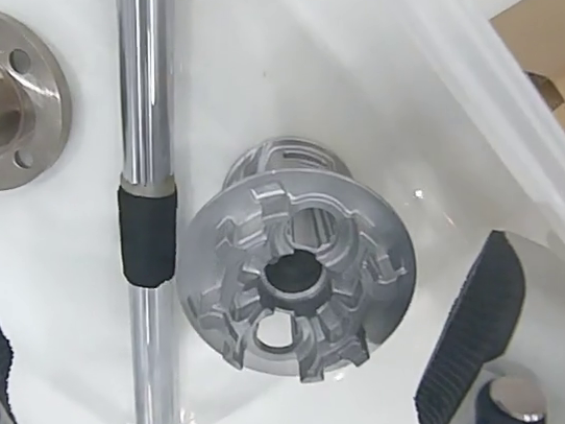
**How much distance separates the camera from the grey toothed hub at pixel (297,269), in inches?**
4.5 inches.

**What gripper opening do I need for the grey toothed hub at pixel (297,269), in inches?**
2.1 inches.

